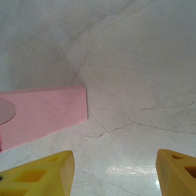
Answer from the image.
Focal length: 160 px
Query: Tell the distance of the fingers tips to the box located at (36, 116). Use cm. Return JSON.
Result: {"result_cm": 7.9}
